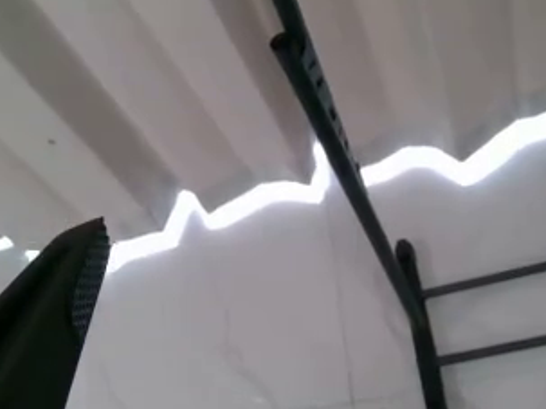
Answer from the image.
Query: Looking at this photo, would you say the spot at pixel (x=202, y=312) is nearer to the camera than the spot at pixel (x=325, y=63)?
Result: No
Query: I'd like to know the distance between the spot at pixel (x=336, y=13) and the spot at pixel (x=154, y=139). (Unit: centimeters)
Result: 42.1
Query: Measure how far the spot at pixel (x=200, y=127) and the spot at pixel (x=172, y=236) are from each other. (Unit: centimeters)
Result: 33.2
